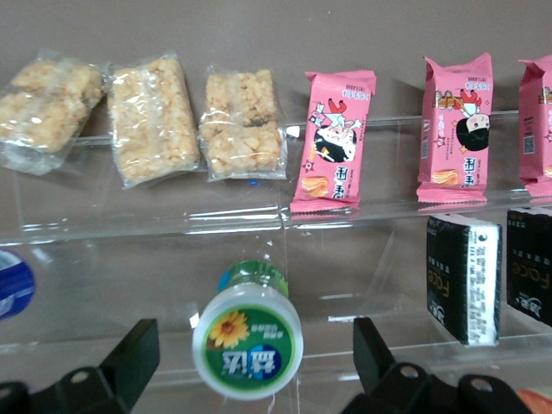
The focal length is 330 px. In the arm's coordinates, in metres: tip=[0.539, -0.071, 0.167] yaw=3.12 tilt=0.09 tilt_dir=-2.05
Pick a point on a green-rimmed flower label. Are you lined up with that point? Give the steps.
Green-rimmed flower label: at (248, 340)
Where the gripper would land: (259, 316)
Gap right in the image ≈ -0.005 m
Gap up in the image ≈ -0.012 m
Image right, in the arm's axes = (cos(yaw), sin(yaw)) = (cos(3.12), sin(3.12)) = (-1.000, 0.022)
Image up, in the arm's axes = (-sin(yaw), cos(yaw)) = (-0.022, -1.000)
Move = gap right × image right + gap up × image up = -0.005 × (-1.000, 0.022) + (-0.012) × (-0.022, -1.000) = (0.005, 0.012) m
Goal = tip + move = (0.539, -0.071) + (0.005, 0.012) = (0.544, -0.059) m
Length of the move = √(0.005² + 0.012²) = 0.013 m
Lined up (within 0.02 m)? 0.013 < 0.02, so yes
